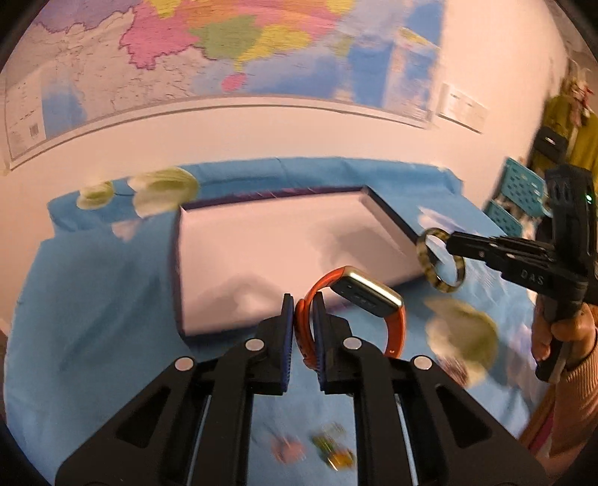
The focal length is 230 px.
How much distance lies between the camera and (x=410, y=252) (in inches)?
11.73

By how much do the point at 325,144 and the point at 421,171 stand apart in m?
0.271

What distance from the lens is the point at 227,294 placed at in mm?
219

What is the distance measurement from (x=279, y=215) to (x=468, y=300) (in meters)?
0.295

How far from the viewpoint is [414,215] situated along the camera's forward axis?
15.14 inches

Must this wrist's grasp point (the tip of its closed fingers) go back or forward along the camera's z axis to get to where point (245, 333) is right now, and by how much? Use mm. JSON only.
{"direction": "forward", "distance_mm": 50}

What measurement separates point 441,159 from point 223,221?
0.573 m

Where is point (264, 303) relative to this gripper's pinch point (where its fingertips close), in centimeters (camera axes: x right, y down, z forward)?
(-3.6, 2.7, 8.8)

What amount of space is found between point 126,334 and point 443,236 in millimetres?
321

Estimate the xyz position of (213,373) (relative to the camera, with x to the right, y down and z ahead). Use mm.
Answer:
(-29, 45, 64)

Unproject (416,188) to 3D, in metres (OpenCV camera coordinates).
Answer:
(0.274, -0.123, 0.486)

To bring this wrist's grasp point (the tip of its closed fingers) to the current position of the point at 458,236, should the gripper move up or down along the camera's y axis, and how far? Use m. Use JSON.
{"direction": "up", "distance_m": 0.039}

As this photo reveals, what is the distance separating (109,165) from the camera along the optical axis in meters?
0.271

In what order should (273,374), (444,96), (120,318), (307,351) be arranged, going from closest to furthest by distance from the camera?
(273,374) → (307,351) → (120,318) → (444,96)

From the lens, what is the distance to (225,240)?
0.901 ft

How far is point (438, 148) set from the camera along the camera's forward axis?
0.491 m

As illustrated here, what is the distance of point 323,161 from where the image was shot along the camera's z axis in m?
0.407

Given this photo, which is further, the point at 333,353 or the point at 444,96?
the point at 444,96

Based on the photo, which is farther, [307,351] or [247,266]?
[247,266]

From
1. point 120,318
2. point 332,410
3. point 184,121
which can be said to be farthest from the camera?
point 184,121

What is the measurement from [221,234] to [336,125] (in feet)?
0.920

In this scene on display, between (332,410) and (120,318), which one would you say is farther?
(120,318)

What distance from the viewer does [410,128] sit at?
428mm

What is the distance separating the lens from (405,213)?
1.260 feet

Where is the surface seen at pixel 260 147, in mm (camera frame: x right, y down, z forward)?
(-68, -157, 362)

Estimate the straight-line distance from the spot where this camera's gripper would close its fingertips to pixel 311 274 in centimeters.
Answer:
12.5

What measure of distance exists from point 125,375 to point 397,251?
0.356m
